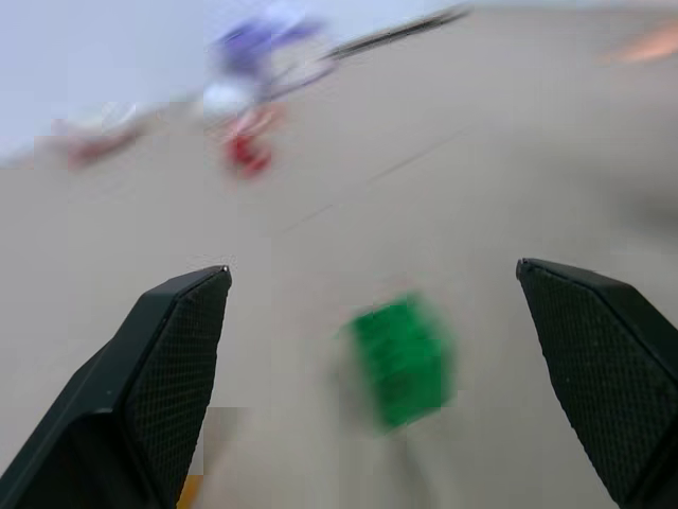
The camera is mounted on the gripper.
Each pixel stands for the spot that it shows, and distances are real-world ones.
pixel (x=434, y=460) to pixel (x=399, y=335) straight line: 5 cm
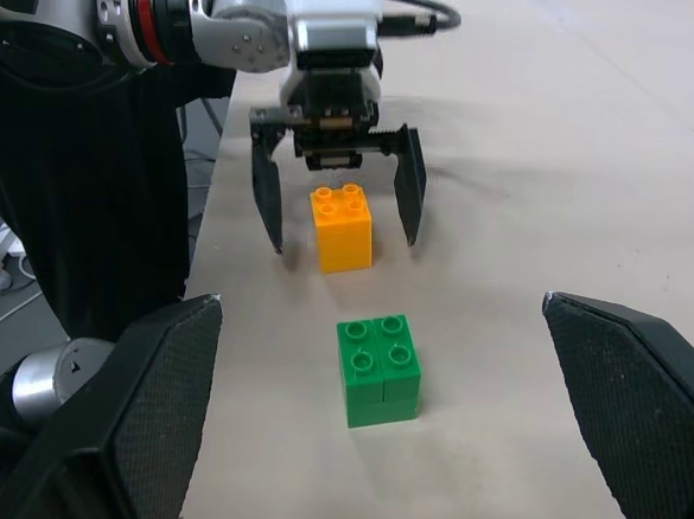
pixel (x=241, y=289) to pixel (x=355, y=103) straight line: 12 cm
